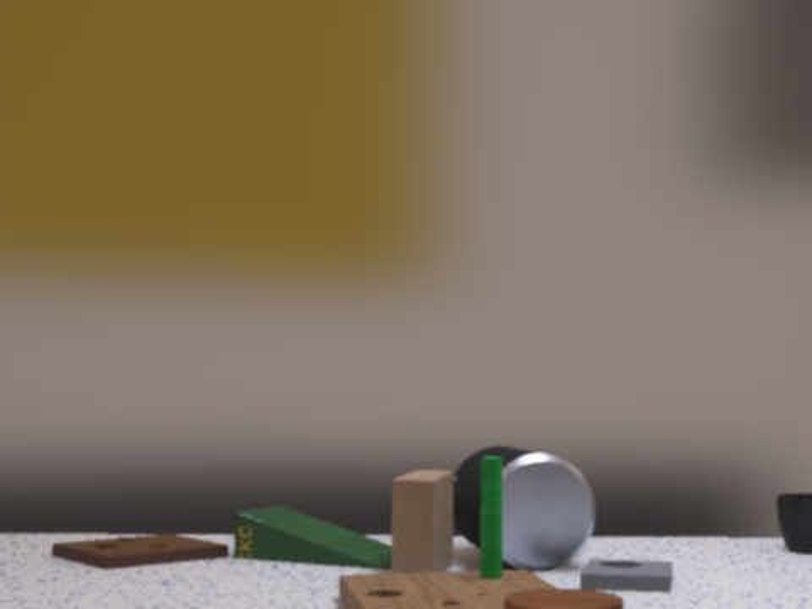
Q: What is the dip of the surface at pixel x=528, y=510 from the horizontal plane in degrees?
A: 90°
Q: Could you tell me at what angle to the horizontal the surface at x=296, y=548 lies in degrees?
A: 90°
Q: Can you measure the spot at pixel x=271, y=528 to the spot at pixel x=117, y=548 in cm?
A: 10 cm
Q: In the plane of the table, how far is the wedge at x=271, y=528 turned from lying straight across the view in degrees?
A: 28°
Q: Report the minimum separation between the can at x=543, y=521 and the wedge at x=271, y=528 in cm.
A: 3 cm
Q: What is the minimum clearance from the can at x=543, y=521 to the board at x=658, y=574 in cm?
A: 1 cm
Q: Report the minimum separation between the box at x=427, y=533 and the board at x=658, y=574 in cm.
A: 9 cm
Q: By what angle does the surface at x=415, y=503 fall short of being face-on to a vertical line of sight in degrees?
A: 90°
